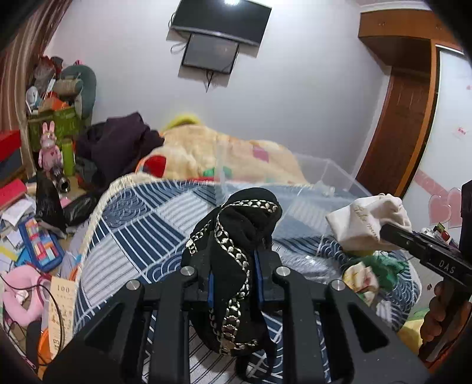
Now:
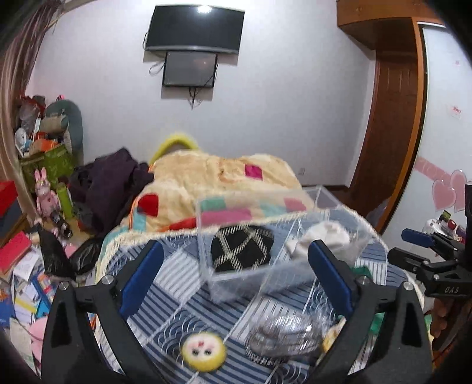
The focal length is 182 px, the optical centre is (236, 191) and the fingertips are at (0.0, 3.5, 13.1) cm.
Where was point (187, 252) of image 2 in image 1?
[197, 194]
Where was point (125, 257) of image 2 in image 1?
[131, 191]
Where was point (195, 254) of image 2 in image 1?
[205, 197]
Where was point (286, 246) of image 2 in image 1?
[294, 206]
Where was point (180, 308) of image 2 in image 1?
[184, 242]
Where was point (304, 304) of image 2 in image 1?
[314, 255]
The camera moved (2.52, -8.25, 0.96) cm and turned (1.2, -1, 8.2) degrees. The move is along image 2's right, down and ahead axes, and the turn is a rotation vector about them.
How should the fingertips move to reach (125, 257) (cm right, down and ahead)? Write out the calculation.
Match in image 1: (131, 191)
Lens distortion: too large to triangulate
Depth ≈ 25.7 cm
Right of the camera ≈ -19.1 cm
Down from the camera ≈ 11.5 cm
Offset = (right, down, depth) - fingertips = (-19.1, 11.5, 25.7) - (0.0, 3.5, 13.1) = (-19.1, 8.0, 12.6) cm
Is that point where the fingertips would close? no
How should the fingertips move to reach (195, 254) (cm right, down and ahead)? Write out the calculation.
Match in image 1: (205, 197)
Lens distortion: too large to triangulate
Depth ≈ 28.4 cm
Right of the camera ≈ -6.8 cm
Down from the camera ≈ 10.5 cm
Offset = (right, down, depth) - fingertips = (-6.8, 10.5, 28.4) - (0.0, 3.5, 13.1) = (-6.8, 7.0, 15.3) cm
Is that point where the fingertips would close? no
